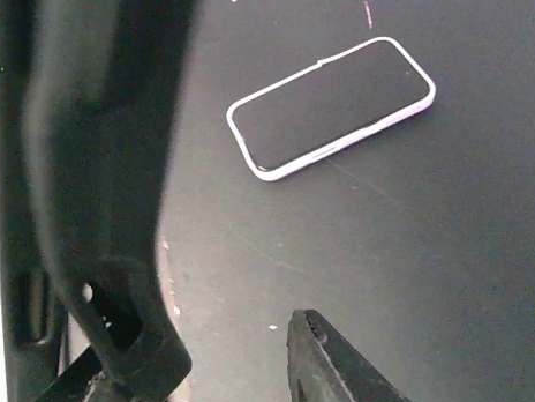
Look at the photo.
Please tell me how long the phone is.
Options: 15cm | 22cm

15cm

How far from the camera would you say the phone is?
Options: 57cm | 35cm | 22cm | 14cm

35cm

